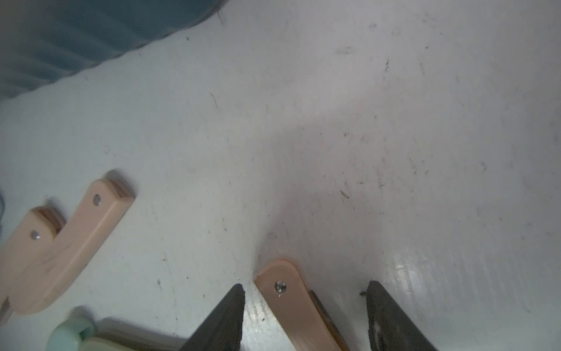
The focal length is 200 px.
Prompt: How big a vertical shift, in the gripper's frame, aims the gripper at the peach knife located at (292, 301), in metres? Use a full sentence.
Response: In the end effector frame, the vertical misalignment between the approach axis and the peach knife located at (292, 301) is 0.001 meters down.

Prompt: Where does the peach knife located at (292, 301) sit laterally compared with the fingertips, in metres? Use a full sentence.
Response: For the fingers to line up with the peach knife located at (292, 301), the hand should shift 0.003 meters left.

